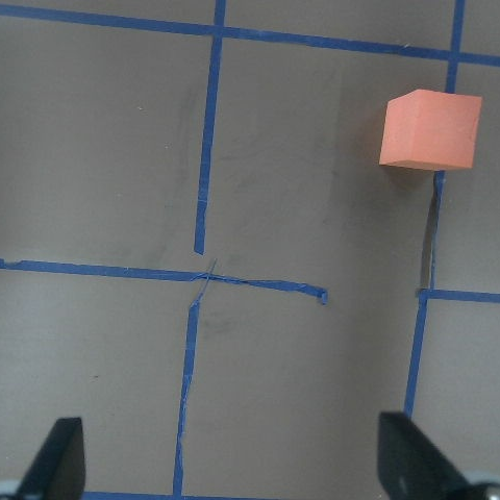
With respect to the fingers, the orange block is located on the right.
Looking down the gripper's axis, the fingertips are behind the orange block by 28.2 centimetres.
In the wrist view, the vertical jog that puts the tool tip in line with the orange block is 13.7 centimetres up.
